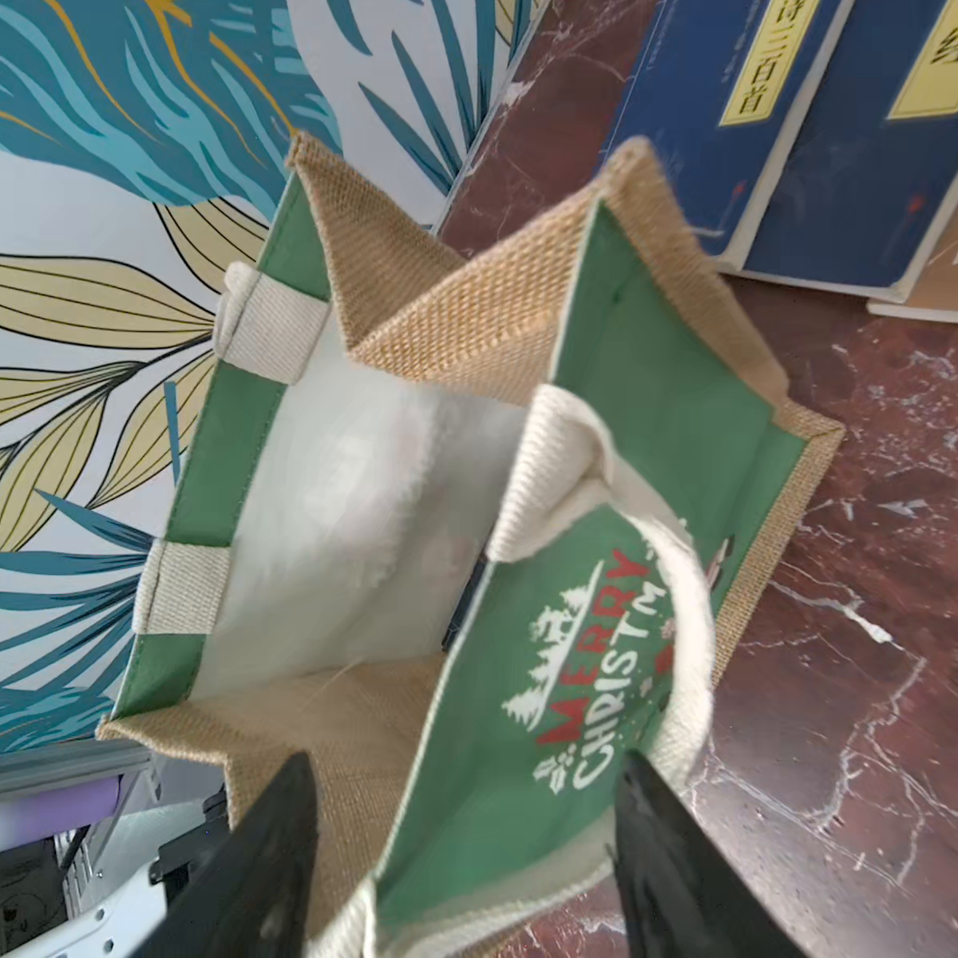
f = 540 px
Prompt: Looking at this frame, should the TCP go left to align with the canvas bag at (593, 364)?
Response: no

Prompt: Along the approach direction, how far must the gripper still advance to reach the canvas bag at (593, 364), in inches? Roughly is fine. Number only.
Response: 3

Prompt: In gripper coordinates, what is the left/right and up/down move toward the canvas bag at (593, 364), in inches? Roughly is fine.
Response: right by 1 and up by 2

